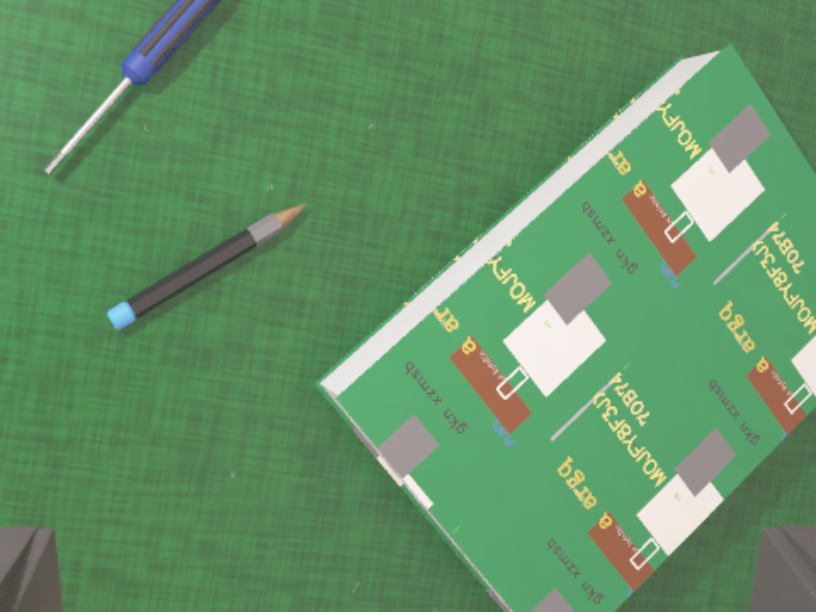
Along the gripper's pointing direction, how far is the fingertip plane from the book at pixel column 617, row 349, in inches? 12
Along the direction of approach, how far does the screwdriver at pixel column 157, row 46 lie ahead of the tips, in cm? 30
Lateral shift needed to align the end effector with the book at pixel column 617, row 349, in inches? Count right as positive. 5
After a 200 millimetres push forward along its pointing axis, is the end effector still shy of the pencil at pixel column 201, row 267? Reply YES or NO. YES.
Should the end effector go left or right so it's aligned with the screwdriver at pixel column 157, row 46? left
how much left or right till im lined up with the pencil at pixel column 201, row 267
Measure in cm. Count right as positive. -6
